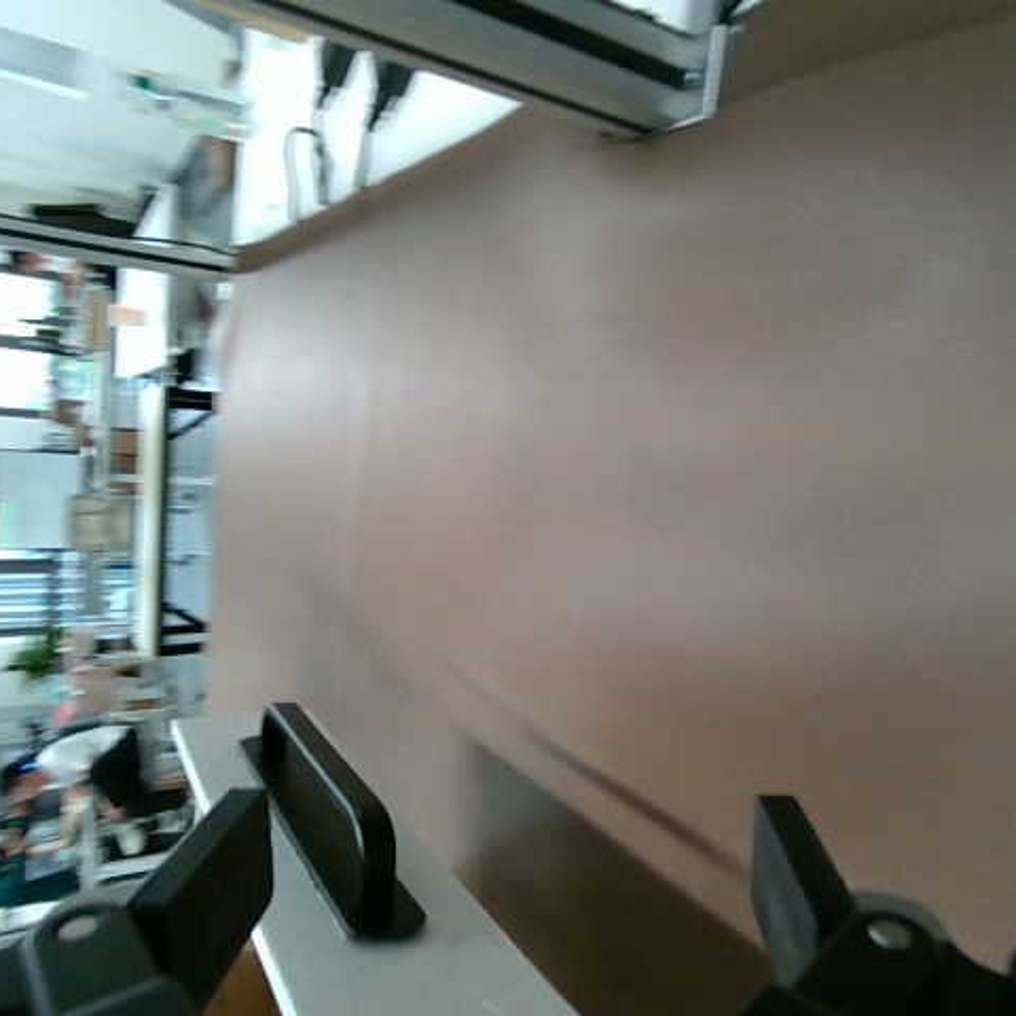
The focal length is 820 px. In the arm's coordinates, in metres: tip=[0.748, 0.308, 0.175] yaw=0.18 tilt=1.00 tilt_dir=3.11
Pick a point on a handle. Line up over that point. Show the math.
Handle: pixel (324, 815)
Spot straight below the gripper: (983, 710)
Gap right in the image ≈ -0.212 m
Gap up in the image ≈ -0.058 m
Image right, in the arm's axes = (cos(yaw), sin(yaw)) = (cos(0.18), sin(0.18)) = (0.984, 0.179)
Image up, in the arm's axes = (-sin(yaw), cos(yaw)) = (-0.179, 0.984)
Move = gap right × image right + gap up × image up = -0.212 × (0.984, 0.179) + (-0.058) × (-0.179, 0.984) = (-0.198, -0.095) m
Goal = tip + move = (0.748, 0.308) + (-0.198, -0.095) = (0.550, 0.213) m
Length of the move = √((-0.198)² + (-0.095)²) = 0.220 m
Lined up before the move (within 0.02 m)? 0.220 ≥ 0.02, so no
